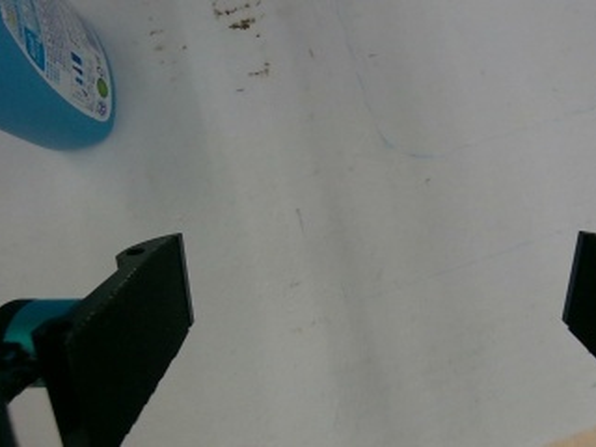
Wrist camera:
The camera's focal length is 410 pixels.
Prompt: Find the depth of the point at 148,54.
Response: 0.262 m or so.

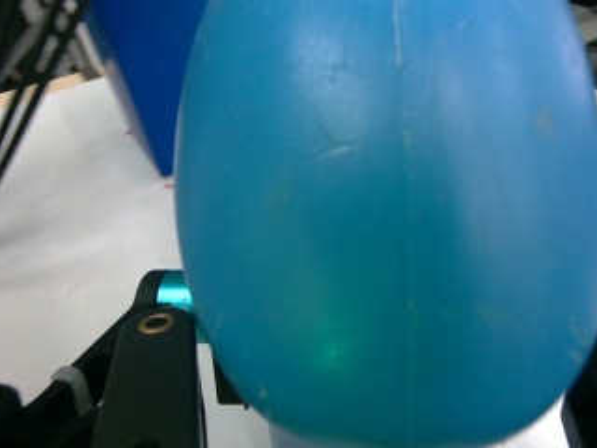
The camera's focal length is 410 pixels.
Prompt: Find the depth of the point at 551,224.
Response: 0.054 m or so.

